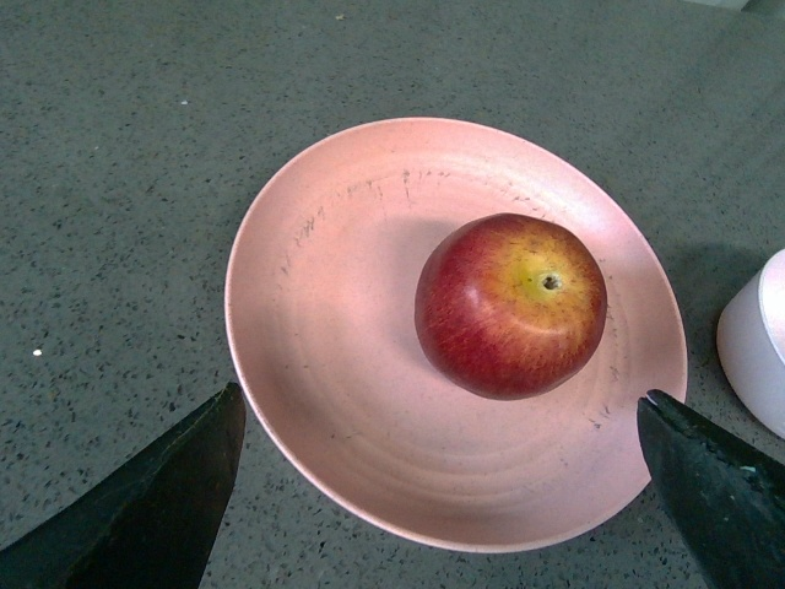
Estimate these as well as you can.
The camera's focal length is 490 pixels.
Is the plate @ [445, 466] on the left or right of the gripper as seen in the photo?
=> The plate @ [445, 466] lies to the gripper's right.
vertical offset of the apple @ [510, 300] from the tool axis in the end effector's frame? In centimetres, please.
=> The up/down offset of the apple @ [510, 300] from the tool axis, in the gripper's own frame, is 2.2 centimetres down.
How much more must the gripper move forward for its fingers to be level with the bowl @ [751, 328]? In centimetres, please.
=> Along the tool axis, the bowl @ [751, 328] sits beyond the tool tip by 13.2 centimetres.
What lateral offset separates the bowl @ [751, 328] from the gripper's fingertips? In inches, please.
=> Compared with the fingertips, the bowl @ [751, 328] sits off to the side by 7.0 inches right.
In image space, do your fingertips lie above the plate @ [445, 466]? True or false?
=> True.
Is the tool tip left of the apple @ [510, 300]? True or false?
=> true
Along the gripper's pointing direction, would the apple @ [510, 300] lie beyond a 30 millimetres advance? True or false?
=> true
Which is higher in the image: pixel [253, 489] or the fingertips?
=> The fingertips are higher in the image.
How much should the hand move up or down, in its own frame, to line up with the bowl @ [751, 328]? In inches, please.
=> In the gripper's frame, the vertical correction needed to align with the bowl @ [751, 328] is 2.7 inches down.
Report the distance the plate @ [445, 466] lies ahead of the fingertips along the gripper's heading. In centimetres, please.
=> Depth-wise, along the approach, the plate @ [445, 466] lies in front of the fingers by 7.2 centimetres.
